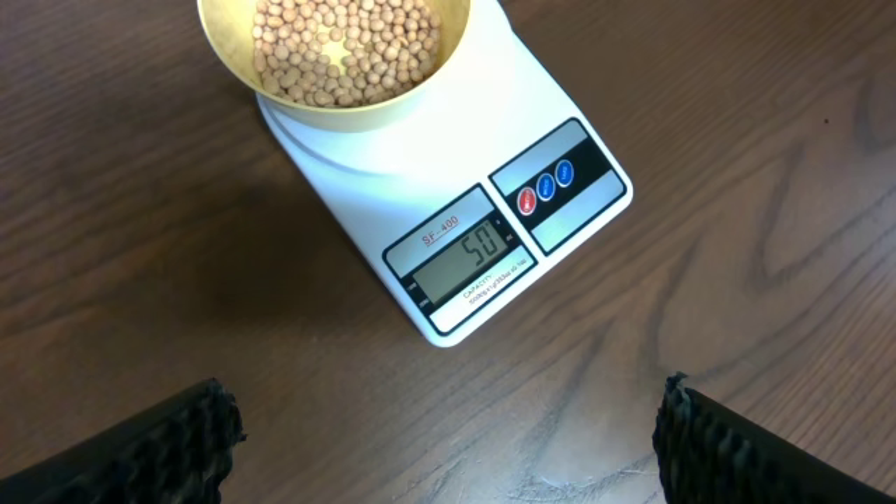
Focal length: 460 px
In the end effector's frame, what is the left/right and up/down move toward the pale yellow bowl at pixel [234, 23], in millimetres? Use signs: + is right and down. [-98, -76]
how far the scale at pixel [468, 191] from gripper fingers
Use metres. 0.166
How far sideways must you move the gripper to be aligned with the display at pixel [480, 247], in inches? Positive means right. +0.6
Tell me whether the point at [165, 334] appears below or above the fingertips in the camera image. above
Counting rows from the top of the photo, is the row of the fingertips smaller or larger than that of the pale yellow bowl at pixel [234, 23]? larger
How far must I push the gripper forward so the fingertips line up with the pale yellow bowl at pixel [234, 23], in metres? 0.156
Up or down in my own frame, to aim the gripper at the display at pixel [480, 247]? down
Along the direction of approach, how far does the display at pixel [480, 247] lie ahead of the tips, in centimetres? 15.1
